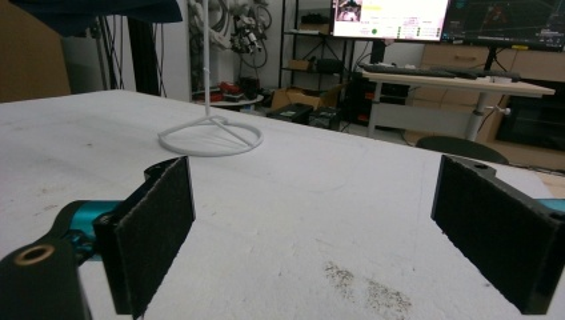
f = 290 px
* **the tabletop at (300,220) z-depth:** 9.0 inches
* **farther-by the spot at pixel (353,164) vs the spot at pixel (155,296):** 7.2 inches
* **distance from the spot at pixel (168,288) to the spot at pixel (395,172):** 10.2 inches
